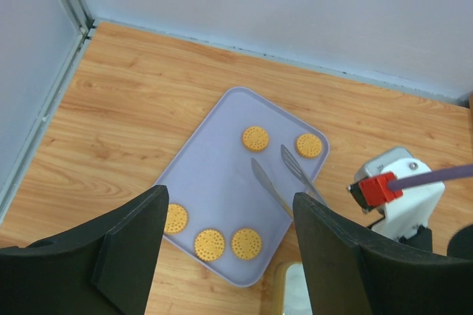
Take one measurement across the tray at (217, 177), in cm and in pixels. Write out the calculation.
True size ≈ 30.8 cm
Edges: (192, 257), (280, 108)
Apparent size = √((280 - 192)² + (257 - 108)²) = 173 px
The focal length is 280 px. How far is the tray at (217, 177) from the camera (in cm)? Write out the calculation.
Depth = focal length · true size / apparent size = 280 · 30.8 / 173 = 49.8 cm
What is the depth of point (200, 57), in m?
0.572
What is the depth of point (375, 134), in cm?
54.9
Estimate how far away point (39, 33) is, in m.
0.492
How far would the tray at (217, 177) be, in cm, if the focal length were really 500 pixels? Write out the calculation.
Depth = focal length · true size / apparent size = 500 · 30.8 / 173 = 89.0 cm
